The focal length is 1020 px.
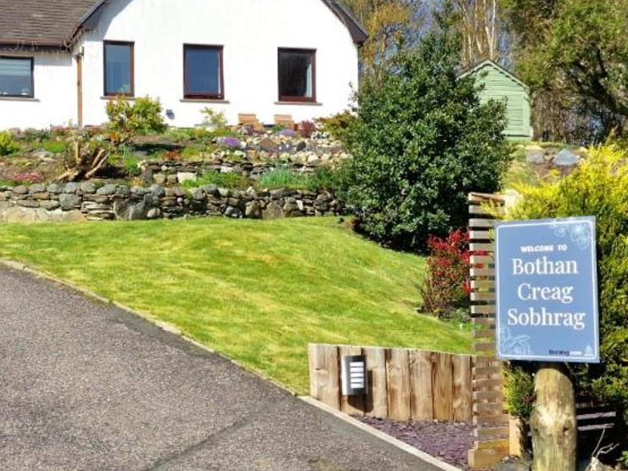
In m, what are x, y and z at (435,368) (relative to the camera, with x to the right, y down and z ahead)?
(1.23, 1.38, 10.75)

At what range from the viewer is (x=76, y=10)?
3254 cm

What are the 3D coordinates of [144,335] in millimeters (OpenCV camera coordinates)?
(-1968, 1163, 11650)

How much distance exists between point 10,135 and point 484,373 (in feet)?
60.3

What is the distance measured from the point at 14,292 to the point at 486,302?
6.84 metres

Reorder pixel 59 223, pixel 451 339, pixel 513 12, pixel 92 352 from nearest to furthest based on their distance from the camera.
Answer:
pixel 92 352
pixel 451 339
pixel 59 223
pixel 513 12

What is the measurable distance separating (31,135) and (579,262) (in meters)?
20.3

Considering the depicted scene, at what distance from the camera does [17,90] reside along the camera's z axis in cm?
2980

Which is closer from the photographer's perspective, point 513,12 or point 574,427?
point 574,427

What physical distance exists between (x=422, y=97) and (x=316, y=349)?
1033 cm

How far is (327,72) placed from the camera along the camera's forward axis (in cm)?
3203

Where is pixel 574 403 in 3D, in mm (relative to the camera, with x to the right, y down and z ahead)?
(2052, 1345, 8462)

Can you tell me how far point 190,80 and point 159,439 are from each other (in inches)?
905

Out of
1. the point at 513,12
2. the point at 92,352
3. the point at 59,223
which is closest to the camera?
the point at 92,352

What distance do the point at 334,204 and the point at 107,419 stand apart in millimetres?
13745

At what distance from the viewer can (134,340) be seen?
449 inches

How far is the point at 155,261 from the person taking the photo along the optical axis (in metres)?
15.8

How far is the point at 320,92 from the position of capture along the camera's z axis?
31899mm

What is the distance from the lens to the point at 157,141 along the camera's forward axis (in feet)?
82.3

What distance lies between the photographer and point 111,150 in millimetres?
22440

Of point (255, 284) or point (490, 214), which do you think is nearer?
point (490, 214)

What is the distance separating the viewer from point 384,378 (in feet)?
34.1

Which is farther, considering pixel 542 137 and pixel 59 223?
pixel 542 137
